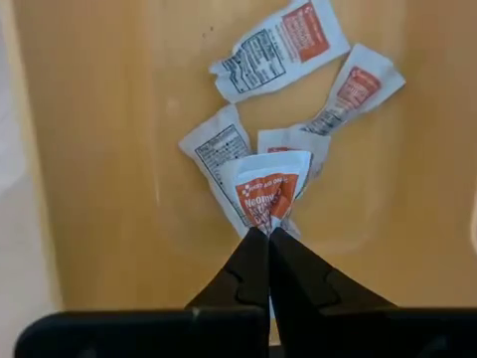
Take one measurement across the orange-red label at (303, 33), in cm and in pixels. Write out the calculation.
Real size ≈ 1.4 cm
Opposite edges: (291, 39), (320, 25)
Apparent size = sqrt((320 - 291)^2 + (39 - 25)^2) = 32 px
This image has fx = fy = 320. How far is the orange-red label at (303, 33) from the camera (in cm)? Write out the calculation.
Depth = focal length * real size / apparent size = 320 * 1.4 / 32 = 14.0 cm
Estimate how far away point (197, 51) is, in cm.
14.1
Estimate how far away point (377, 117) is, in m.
0.154
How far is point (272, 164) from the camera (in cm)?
11.7
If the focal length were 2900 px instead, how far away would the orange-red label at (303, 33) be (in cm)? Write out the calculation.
Depth = focal length * real size / apparent size = 2900 * 1.4 / 32 = 126.9 cm
